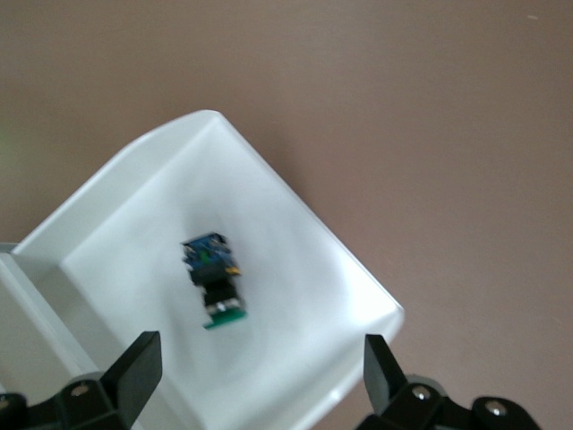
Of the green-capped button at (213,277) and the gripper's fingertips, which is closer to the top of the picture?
The green-capped button at (213,277)
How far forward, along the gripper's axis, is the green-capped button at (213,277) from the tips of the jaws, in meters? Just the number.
0.130
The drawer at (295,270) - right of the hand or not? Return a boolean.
True
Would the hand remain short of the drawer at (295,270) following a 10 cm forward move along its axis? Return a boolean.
True
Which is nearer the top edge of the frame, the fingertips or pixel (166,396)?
The fingertips
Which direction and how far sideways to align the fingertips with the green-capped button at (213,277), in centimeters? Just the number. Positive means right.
-5.2
